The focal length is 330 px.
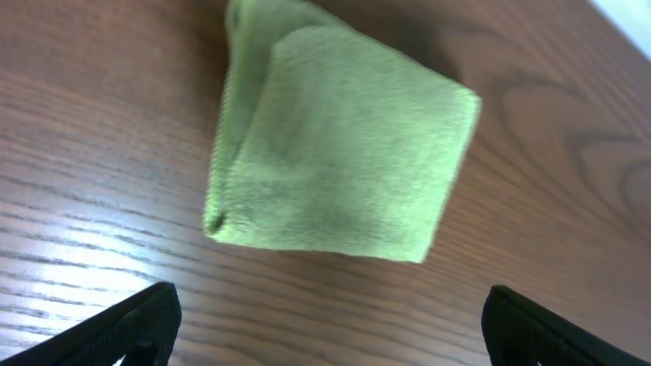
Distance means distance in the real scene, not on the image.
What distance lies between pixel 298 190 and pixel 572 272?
32.8 centimetres

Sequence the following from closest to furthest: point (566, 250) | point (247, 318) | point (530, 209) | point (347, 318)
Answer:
point (247, 318)
point (347, 318)
point (530, 209)
point (566, 250)

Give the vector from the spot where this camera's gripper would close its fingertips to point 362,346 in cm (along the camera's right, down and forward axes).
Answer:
(2.9, 9.6, 16.7)

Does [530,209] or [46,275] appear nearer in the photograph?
[46,275]

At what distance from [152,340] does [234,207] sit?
7.9cm

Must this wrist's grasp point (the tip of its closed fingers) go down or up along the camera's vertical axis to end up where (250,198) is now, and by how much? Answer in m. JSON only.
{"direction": "up", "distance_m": 0.026}

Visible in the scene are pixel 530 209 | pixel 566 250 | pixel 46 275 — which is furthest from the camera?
pixel 566 250

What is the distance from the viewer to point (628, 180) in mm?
339

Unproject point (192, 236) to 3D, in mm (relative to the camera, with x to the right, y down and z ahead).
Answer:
(-81, 32, 197)

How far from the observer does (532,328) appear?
0.07 m

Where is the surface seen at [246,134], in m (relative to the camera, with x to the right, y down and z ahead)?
(-0.038, -0.023, 0.155)

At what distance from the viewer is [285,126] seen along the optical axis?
160mm

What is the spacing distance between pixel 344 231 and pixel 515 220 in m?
0.18

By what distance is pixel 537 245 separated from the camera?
31.1 centimetres

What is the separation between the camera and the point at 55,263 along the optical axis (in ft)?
0.57

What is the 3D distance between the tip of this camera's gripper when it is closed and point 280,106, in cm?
9.5

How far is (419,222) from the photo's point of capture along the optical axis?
8.60 inches

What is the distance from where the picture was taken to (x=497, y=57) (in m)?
0.25

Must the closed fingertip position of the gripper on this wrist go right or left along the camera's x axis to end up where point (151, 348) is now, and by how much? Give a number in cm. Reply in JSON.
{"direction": "left", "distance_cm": 4.4}

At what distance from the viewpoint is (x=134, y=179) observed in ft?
0.59

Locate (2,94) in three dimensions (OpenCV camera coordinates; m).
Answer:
(-0.151, -0.041, 0.152)

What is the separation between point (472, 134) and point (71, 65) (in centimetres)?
25.6

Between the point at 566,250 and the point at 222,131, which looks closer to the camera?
the point at 222,131

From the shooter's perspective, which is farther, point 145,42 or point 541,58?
point 541,58

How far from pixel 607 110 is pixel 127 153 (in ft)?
1.29

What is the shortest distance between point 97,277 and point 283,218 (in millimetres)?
111

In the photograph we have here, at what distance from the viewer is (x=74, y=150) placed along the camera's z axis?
167 millimetres
